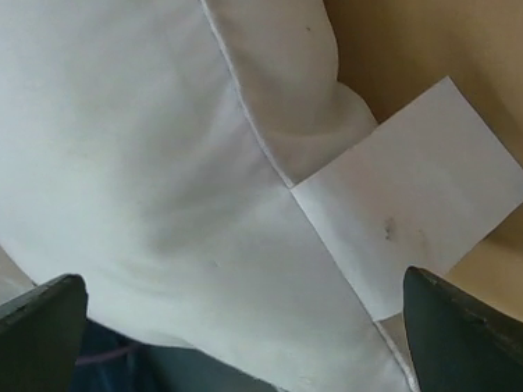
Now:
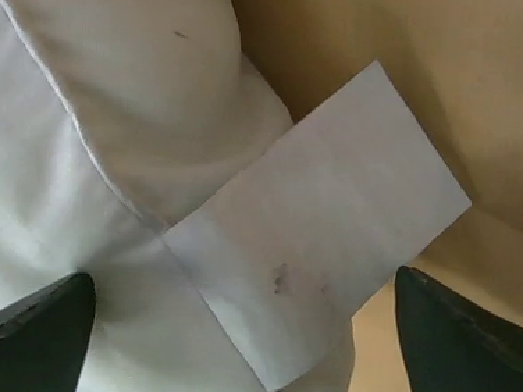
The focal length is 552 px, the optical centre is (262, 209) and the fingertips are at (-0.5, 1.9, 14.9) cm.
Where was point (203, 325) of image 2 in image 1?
[318, 261]
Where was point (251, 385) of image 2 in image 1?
[358, 315]
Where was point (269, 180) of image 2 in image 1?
[376, 153]
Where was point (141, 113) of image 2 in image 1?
[282, 83]
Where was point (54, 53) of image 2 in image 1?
[227, 29]
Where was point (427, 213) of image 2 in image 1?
[501, 192]
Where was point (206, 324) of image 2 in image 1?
[321, 259]
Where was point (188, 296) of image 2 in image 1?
[306, 237]
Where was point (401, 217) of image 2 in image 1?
[479, 194]
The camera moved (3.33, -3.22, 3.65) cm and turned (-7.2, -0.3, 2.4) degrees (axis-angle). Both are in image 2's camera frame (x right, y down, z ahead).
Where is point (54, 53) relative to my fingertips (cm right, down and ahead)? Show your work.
Match in image 1: (227, 29)
Lens distortion: small
Corrected for the turn = (227, 29) rotated by (7.2, 0.3, -2.4) degrees = (219, -50)
Shift in x = 219 - 54 = 165 px
Pixels from centre = 219 - 262 = -43 px
Depth = (focal length · move right - pixels from centre · move ahead) / shift = (552 · 3.33 - (-43) · 3.65) / 165 = (1838.16 - (-156.95)) / 165 = 1995.11 / 165 = 12.1 cm
Right of the camera = (x - centre x) · depth / focal length = (54 - 262) · 12.1 / 552 = -4.6 cm
Down from the camera = (y - centre y) · depth / focal length = (53 - 209) · 12.1 / 552 = -3.4 cm
From the fingertips = (right, down, depth) - fingertips = (-4.6, -3.4, 12.1) - (-0.5, 1.9, 14.9) = (-4.1, -5.3, -2.8) cm
Between the fingers? no
